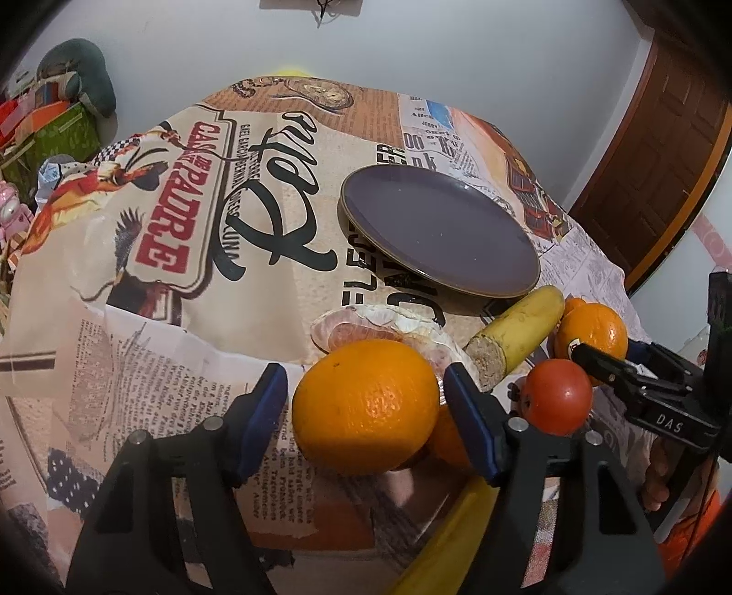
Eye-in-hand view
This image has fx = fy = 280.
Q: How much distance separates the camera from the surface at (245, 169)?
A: 241 millimetres
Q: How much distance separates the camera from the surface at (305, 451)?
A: 94 millimetres
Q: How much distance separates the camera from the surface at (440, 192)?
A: 289 millimetres
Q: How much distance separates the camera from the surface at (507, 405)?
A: 148 millimetres
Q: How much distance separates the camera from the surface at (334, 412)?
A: 90 millimetres
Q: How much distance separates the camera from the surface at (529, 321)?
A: 160 millimetres
